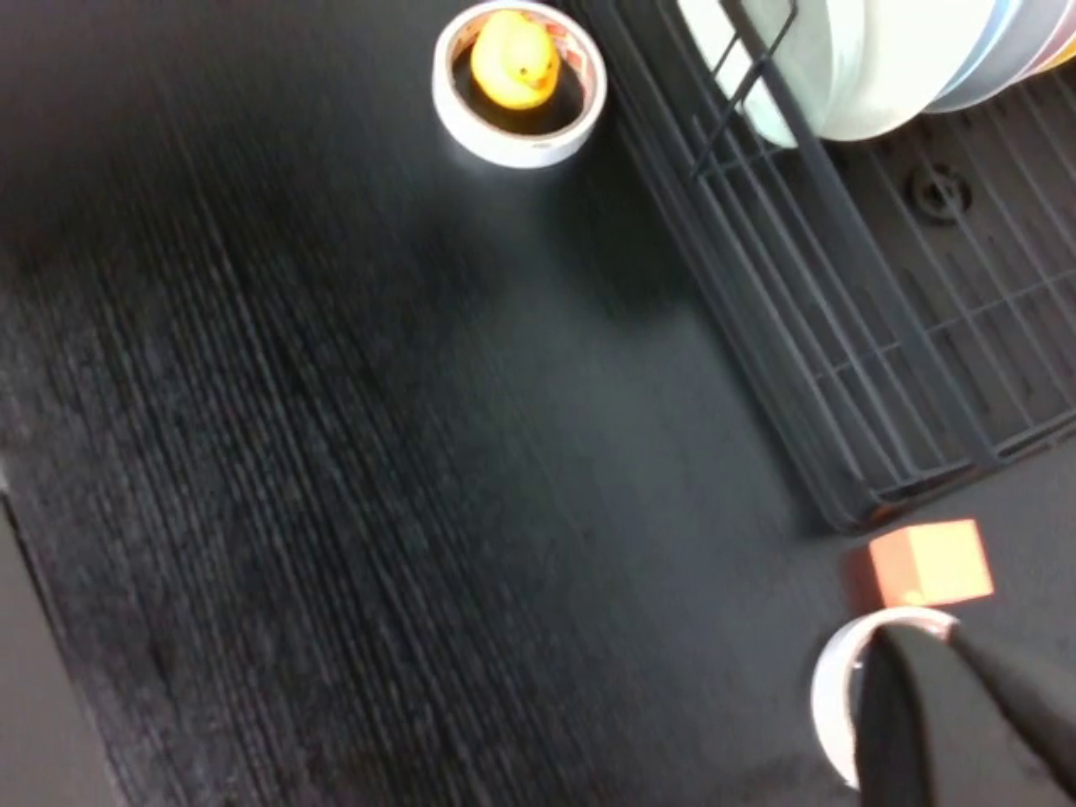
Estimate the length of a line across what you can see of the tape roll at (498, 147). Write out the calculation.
Physical size ≈ 9.5 cm
Edges: (432, 84), (607, 84)
Apparent size = 607 - 432 = 175 px
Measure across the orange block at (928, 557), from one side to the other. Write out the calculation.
Physical size ≈ 3.8 cm
Edges: (922, 525), (937, 604)
Apparent size = √((937 - 922)² + (604 - 525)²) = 80 px
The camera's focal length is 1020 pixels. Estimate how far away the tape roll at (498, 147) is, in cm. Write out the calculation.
Depth = focal length · physical size / apparent size = 1020 · 9.5 / 175 = 55.4 cm
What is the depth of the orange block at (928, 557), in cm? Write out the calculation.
Depth = focal length · physical size / apparent size = 1020 · 3.8 / 80 = 48.5 cm
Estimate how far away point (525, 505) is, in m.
0.500
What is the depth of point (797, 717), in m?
0.495
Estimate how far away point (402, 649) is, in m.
0.468
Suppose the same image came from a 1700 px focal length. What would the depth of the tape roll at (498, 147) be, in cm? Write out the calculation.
Depth = focal length · physical size / apparent size = 1700 · 9.5 / 175 = 92.3 cm
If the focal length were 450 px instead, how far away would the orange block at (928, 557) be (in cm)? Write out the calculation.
Depth = focal length · physical size / apparent size = 450 · 3.8 / 80 = 21.4 cm
